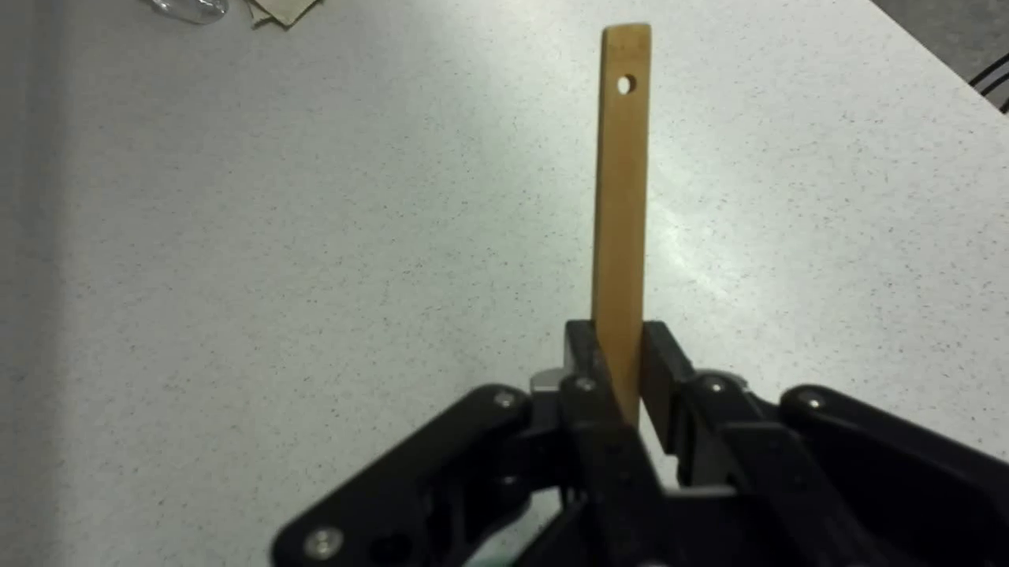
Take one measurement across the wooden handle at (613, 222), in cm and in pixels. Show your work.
True size ≈ 1.3 cm
Edges: (595, 222), (644, 224)
Size in the image = √((644 − 595)² + (224 − 222)²) = 49 px
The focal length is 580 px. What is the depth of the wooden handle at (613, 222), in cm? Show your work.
Depth = focal length × true size ÷ size in the image = 580 × 1.3 ÷ 49 = 15.4 cm
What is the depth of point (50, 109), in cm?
49.2
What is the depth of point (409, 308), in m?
0.347
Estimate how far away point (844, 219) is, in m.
0.324
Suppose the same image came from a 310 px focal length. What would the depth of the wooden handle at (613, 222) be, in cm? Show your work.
Depth = focal length × true size ÷ size in the image = 310 × 1.3 ÷ 49 = 8.2 cm
